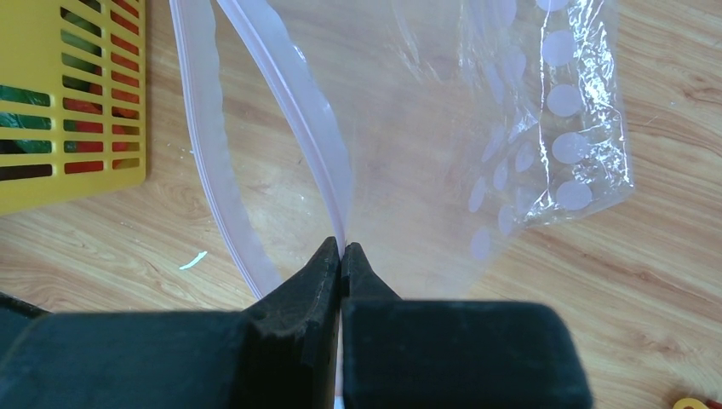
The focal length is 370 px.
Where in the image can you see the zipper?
[306,120]

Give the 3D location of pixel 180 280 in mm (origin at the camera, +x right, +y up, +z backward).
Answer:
(-178, -78, -364)

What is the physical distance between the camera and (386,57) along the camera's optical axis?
33.3cm

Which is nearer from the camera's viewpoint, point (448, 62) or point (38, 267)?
point (448, 62)

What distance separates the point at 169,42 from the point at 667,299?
1.718 feet

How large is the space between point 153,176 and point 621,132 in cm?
43.9

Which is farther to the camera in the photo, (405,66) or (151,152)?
(151,152)

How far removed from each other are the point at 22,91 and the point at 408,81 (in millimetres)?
276

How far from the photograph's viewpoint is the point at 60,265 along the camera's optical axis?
0.373m

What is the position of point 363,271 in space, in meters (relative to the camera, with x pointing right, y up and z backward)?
(0.002, -0.020, -0.106)

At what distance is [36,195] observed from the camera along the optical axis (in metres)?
0.225

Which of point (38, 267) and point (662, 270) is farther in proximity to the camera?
point (38, 267)

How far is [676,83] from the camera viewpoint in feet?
1.038

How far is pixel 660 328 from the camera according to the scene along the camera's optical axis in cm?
33.2

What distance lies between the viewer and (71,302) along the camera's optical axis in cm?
37.5

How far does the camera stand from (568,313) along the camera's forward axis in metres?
0.338

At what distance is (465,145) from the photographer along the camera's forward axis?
33.4 centimetres

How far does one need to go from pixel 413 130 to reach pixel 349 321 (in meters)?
0.317
